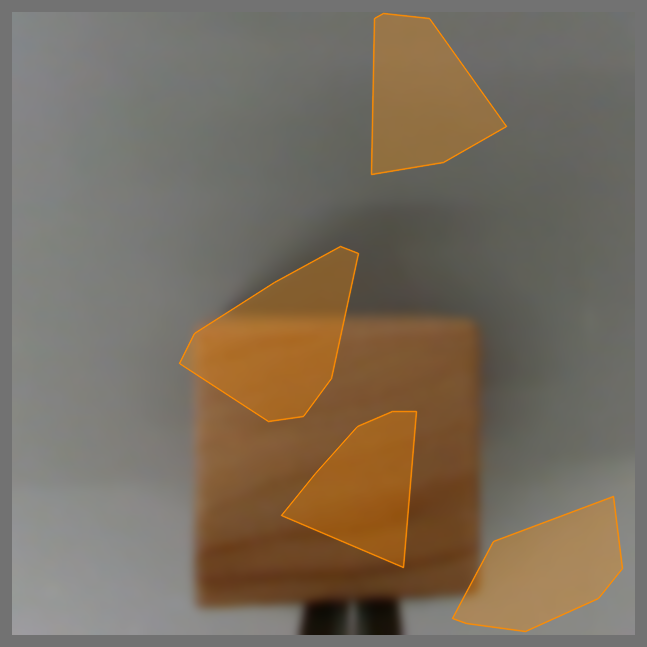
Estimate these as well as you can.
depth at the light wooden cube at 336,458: 4.5 in
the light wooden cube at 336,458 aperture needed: 1.6 in
